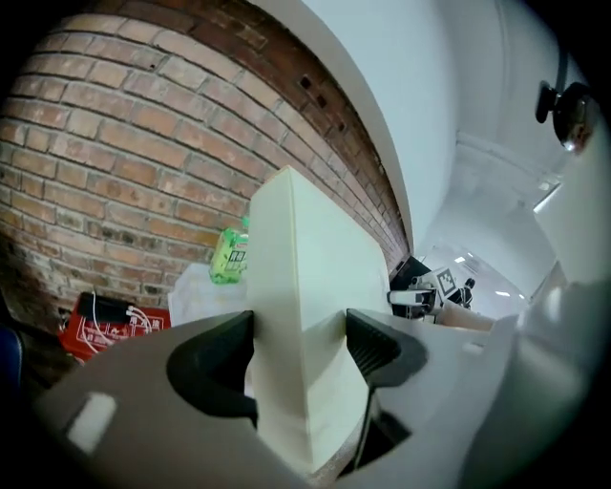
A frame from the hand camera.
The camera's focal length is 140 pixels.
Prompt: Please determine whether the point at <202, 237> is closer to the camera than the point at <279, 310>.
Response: No.

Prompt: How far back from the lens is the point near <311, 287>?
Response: Approximately 8.5 cm.

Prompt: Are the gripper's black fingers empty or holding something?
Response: Holding something

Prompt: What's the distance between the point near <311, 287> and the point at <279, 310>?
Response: Approximately 2.4 cm.

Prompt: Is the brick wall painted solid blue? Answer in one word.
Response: No

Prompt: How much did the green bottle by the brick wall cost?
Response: The photo doesn't show a price, so I can't tell what the bottle cost.

